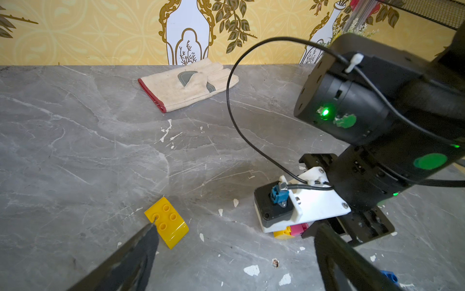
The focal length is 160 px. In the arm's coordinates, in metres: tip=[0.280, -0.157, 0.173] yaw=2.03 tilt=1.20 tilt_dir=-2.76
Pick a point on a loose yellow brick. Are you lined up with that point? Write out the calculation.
Loose yellow brick: pixel (166, 222)
Where the gripper would land if it went straight down: (208, 267)
Gap right in the picture ≈ -0.064 m
Gap up in the picture ≈ 0.045 m
Picture right, in the arm's axes = (cos(yaw), sin(yaw)) = (cos(2.03), sin(2.03)) = (-0.443, 0.896)
Picture up, in the arm's axes = (-sin(yaw), cos(yaw)) = (-0.896, -0.443)
Move = gap right × picture right + gap up × picture up = -0.064 × (-0.443, 0.896) + 0.045 × (-0.896, -0.443) = (-0.012, -0.077) m
New position = tip + move = (0.280, -0.157) + (-0.012, -0.077) = (0.268, -0.234) m
Length of the move = √((-0.012)² + (-0.077)²) = 0.078 m
Lined up (within 0.02 m)? 0.078 ≥ 0.02, so no
